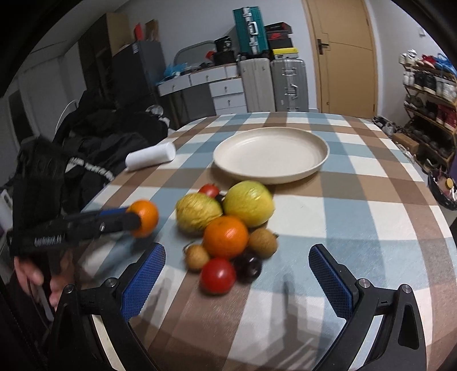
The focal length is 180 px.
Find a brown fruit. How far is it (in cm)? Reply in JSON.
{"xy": [262, 242], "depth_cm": 15.3}
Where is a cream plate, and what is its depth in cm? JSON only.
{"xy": [265, 155], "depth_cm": 32.5}
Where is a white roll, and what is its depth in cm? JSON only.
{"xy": [156, 155], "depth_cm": 37.4}
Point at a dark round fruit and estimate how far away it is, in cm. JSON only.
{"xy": [248, 264], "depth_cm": 14.1}
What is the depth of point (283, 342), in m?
0.10
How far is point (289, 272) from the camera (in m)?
0.15
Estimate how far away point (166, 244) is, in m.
0.20
